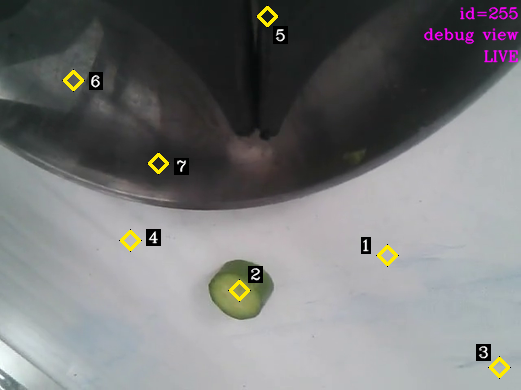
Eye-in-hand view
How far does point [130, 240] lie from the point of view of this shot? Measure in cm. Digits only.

19.7

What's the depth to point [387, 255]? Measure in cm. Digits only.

16.6

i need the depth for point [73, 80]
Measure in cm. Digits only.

16.0

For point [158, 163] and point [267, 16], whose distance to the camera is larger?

point [158, 163]

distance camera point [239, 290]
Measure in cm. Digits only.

18.1

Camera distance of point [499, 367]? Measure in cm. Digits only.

18.3

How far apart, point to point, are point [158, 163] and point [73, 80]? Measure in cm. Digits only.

4.5

